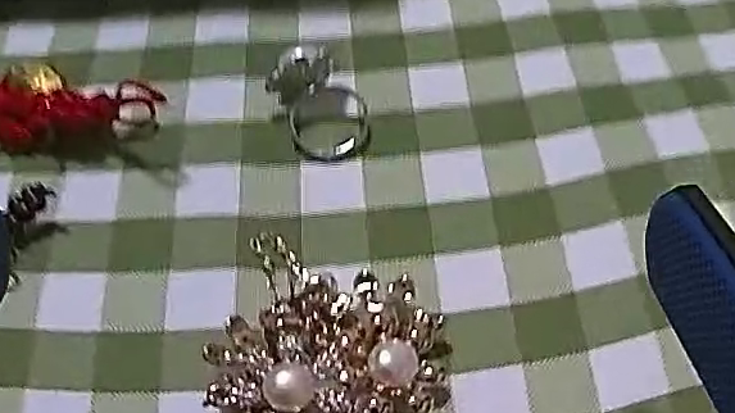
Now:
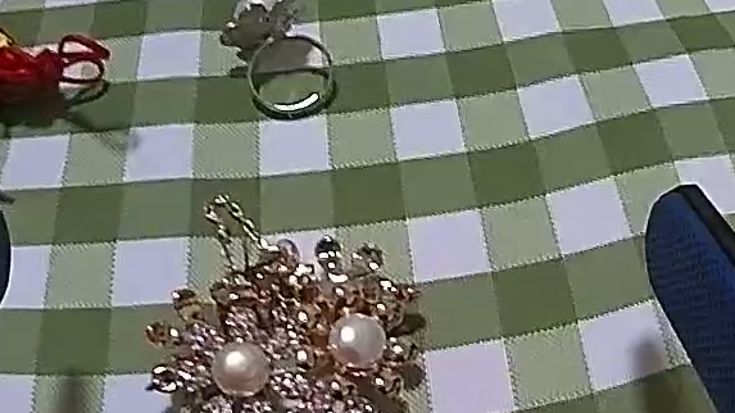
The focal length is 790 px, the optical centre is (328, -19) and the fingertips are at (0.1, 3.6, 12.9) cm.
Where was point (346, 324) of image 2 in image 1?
[383, 348]
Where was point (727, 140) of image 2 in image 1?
[726, 187]
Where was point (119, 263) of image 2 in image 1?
[172, 291]
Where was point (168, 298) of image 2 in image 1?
[219, 323]
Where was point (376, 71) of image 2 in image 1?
[407, 119]
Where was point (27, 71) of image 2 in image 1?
[84, 111]
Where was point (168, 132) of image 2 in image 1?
[216, 172]
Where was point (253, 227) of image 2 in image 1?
[295, 261]
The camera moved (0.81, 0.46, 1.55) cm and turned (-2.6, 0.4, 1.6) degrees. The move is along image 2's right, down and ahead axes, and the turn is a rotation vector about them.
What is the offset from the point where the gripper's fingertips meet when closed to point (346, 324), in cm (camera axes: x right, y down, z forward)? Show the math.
In image 1: (383, 348)
Lens distortion: too large to triangulate
Estimated depth ≈ 12.3 cm
Right of the camera ≈ 0.3 cm
Down from the camera ≈ 5.7 cm
Offset = (right, down, depth) - fingertips = (0.3, 5.7, 12.3) - (0.1, 3.6, 12.9) = (0.2, 2.1, -0.6) cm
Would closing now pinch that exact spot? no
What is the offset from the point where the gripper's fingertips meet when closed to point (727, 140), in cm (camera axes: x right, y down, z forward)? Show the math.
In image 1: (726, 187)
Lens distortion: too large to triangulate
Estimated depth ≈ 15.5 cm
Right of the camera ≈ 8.8 cm
Down from the camera ≈ 3.5 cm
Offset = (right, down, depth) - fingertips = (8.8, 3.5, 15.5) - (0.1, 3.6, 12.9) = (8.7, -0.1, 2.6) cm
Would closing now pinch that exact spot? no
